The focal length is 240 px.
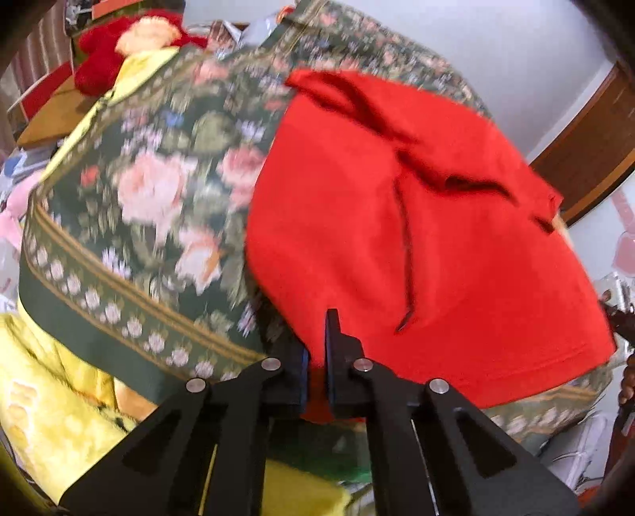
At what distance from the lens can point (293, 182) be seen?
0.530ft

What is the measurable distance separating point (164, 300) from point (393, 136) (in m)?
0.261

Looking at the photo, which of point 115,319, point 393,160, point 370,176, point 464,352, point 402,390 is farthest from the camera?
point 393,160

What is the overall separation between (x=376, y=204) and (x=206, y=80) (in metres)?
0.208

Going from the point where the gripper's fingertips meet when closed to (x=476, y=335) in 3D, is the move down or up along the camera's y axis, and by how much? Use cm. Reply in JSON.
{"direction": "down", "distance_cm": 2.3}

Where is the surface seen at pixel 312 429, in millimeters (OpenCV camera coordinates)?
(-3, 102, 117)

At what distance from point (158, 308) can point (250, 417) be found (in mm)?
95

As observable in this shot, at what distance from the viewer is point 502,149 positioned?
27.6cm

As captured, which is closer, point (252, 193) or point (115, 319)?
point (115, 319)

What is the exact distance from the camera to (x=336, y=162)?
185 mm

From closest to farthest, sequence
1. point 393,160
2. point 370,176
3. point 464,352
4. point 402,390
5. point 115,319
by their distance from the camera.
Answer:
point 402,390, point 115,319, point 464,352, point 370,176, point 393,160

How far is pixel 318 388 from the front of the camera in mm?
86

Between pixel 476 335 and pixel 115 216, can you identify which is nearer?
pixel 115 216

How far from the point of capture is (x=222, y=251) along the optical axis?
0.447 feet

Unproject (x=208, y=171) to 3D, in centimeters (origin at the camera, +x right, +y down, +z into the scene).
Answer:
(-7.2, -5.6, 14.3)

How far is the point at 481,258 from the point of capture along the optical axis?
17.3 cm

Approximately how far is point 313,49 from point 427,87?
0.889 feet

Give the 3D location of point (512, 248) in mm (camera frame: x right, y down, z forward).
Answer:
(181, -7, 173)

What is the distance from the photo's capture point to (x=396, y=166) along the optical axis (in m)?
0.221

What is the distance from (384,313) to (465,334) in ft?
0.218

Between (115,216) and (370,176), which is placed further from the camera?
(370,176)

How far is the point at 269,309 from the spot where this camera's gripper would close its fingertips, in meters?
0.029

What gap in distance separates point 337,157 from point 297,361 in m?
0.161

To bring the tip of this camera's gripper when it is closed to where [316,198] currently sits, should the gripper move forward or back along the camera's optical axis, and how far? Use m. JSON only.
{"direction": "forward", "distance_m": 0.030}

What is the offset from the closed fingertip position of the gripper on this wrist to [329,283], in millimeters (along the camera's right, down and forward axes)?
(6, -19, 3)

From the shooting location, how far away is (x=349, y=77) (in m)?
0.237

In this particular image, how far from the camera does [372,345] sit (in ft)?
0.447
